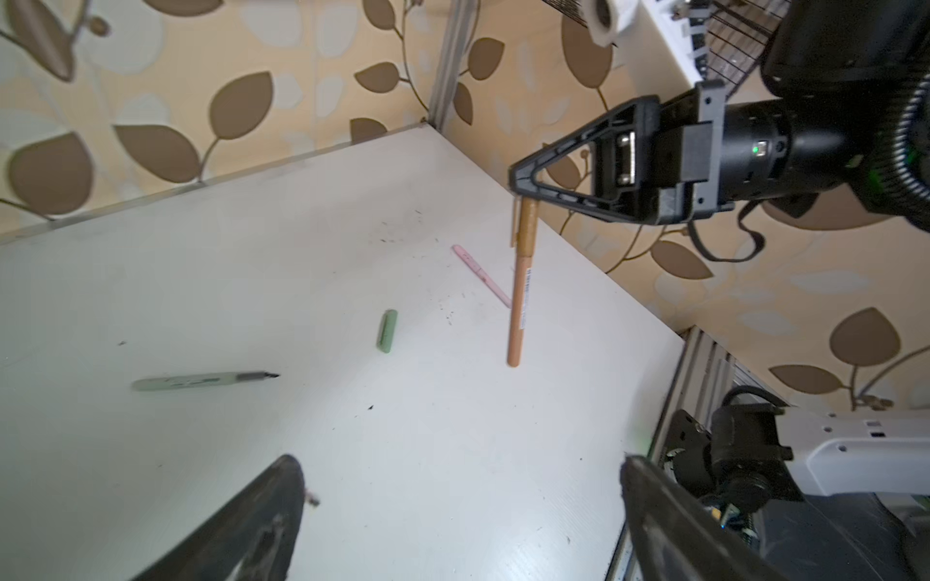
For the gripper to line up with the brown pen at (x=528, y=204), what vertical move in the gripper's own frame is needed?
1: up: 38 mm
2: down: 38 mm
1
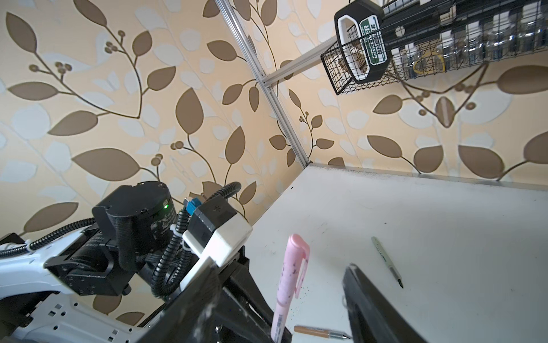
For the gripper to line up with the brown pen, what vertical move in the gripper's own frame is needed?
1: up: 375 mm
2: down: 375 mm
2
